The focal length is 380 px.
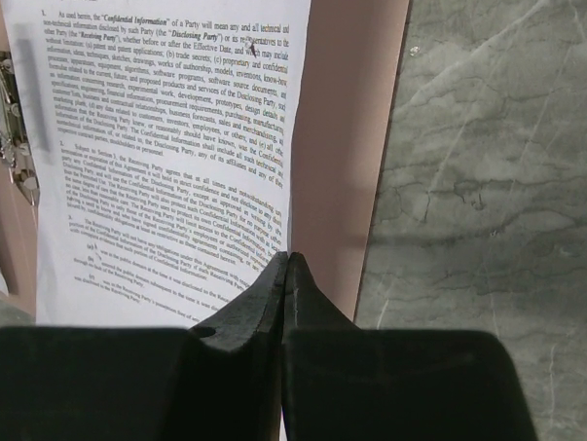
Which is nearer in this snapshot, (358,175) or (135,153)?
(358,175)

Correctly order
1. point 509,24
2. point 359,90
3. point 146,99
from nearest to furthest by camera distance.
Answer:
point 509,24 < point 359,90 < point 146,99

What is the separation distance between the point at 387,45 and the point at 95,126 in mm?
164

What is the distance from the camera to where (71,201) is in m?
0.242

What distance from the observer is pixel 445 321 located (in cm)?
15.7

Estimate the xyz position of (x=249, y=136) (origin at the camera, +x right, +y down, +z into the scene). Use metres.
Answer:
(-0.020, -0.038, 0.172)

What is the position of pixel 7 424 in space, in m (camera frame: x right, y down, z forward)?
(-0.022, 0.016, 0.030)

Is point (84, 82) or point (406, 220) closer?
point (406, 220)

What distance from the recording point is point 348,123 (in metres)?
0.149

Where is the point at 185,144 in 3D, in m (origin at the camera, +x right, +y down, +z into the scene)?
(-0.053, -0.037, 0.189)

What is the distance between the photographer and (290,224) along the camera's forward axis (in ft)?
0.575

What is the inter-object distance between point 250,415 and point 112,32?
19.5cm

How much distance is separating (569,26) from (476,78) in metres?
0.028

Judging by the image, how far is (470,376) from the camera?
31mm

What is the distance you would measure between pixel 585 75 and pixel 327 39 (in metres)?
0.085

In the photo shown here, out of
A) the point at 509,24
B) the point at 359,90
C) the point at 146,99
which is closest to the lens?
the point at 509,24

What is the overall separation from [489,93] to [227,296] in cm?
15.5

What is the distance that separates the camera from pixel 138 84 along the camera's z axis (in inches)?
7.50

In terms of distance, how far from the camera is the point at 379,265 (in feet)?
0.533

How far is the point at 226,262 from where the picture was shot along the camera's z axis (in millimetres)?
201

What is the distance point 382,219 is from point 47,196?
221 mm

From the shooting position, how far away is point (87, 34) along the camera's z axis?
0.195 m

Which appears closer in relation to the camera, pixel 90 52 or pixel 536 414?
pixel 536 414
